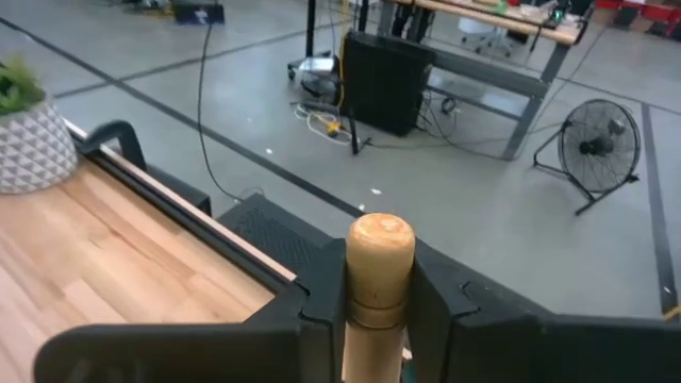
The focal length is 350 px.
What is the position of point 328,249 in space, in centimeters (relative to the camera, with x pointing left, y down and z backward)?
(0.3, 1.5, -9.3)

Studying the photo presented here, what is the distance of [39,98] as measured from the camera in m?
0.497

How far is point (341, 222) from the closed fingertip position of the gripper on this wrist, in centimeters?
166.4

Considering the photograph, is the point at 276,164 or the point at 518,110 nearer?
the point at 276,164

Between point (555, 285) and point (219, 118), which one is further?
point (219, 118)

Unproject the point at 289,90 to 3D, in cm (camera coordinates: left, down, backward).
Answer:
(40.4, -87.2, -291.4)

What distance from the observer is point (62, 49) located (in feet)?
10.020

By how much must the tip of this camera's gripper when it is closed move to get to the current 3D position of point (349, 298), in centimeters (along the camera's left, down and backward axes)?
(0.7, 0.9, 1.9)

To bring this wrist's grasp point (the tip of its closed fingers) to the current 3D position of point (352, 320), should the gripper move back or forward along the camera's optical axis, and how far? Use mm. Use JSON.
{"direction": "back", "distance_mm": 18}

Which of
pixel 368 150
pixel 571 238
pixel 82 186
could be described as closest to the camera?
pixel 82 186

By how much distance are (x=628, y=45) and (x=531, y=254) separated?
562.5cm

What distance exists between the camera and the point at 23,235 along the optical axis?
46.4cm

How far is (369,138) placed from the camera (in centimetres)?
243.6

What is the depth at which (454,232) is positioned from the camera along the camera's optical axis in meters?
1.809

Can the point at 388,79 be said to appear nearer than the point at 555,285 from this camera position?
No

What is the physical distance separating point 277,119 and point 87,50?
2.063 m

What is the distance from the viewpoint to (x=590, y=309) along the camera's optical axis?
153.3cm

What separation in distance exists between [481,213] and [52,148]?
1.916m

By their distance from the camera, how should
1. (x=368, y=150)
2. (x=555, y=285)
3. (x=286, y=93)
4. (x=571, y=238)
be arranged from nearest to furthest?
(x=555, y=285)
(x=571, y=238)
(x=368, y=150)
(x=286, y=93)

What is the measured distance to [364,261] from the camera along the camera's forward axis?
8.3 cm

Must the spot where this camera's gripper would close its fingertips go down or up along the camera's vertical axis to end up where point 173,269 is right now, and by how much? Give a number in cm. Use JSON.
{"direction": "down", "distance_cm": 8.1}

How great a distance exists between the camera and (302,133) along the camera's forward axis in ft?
7.893

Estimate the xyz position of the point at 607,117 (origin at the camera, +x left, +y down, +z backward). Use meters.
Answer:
(-1.539, -0.437, -1.948)

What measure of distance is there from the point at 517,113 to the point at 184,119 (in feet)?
7.629

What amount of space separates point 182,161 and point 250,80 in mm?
1256

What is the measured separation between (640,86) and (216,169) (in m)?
4.704

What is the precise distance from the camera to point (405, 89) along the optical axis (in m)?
2.282
